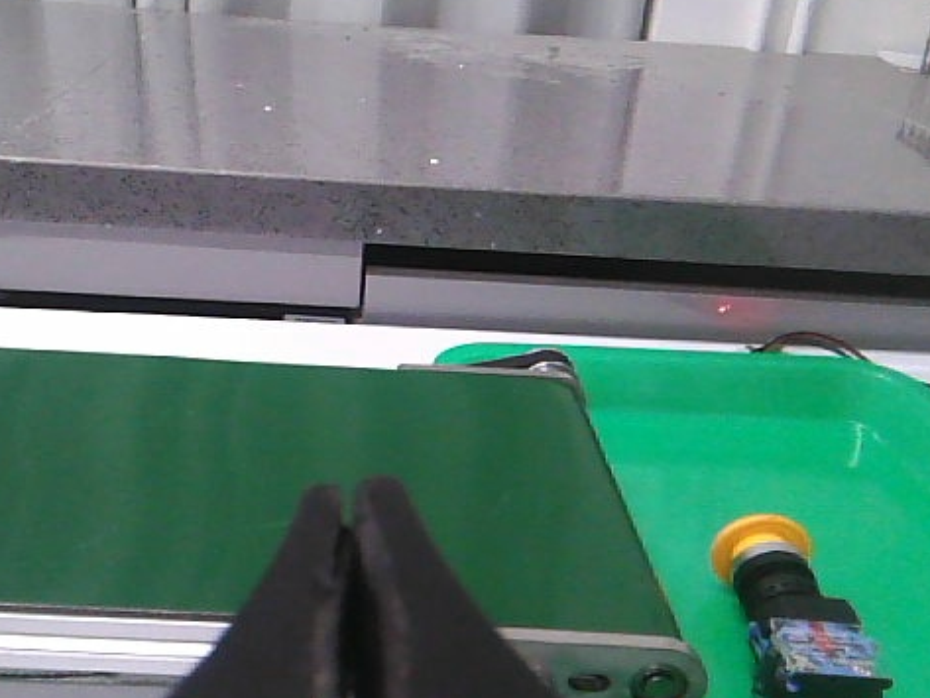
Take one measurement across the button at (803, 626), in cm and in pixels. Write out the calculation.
True size ≈ 3.8 cm
Edges: (754, 650), (850, 605)
Apparent size = √((850 − 754)² + (650 − 605)²) = 106 px
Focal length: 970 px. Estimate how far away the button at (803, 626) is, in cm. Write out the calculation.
Distance = focal length × true size ÷ apparent size = 970 × 3.8 ÷ 106 = 34.8 cm
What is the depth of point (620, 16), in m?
1.141
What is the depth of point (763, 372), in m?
0.516
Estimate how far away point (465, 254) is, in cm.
59.6
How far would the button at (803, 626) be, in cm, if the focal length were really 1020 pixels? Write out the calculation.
Distance = focal length × true size ÷ apparent size = 1020 × 3.8 ÷ 106 = 36.6 cm
